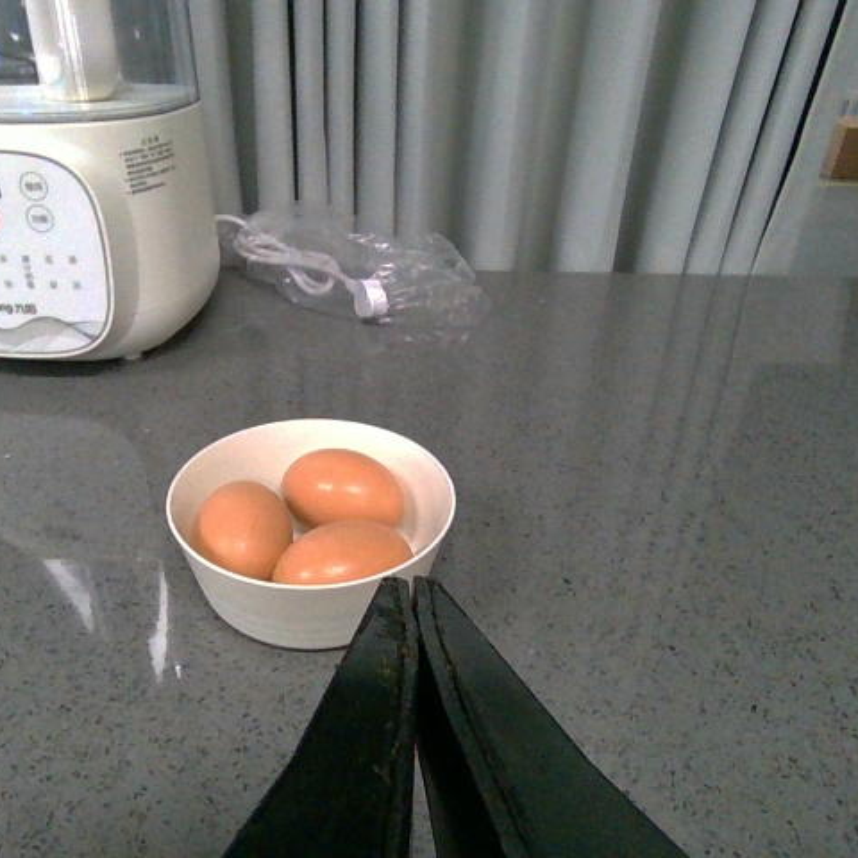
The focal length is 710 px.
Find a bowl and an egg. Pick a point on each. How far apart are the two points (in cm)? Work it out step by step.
Bowl: pixel (283, 615), depth ≈ 26.0 cm
Egg: pixel (338, 553), depth ≈ 26.6 cm
Difference across the image ≈ 3.0 cm
Depth difference = 26.6 - 26.0 = 0.6 cm
Total distance = √(difference across the image² + depth difference²) = √(3.0² + 0.6²) = 3.1 cm
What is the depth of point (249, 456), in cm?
33.3
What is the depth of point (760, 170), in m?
0.641
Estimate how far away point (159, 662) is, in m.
0.277
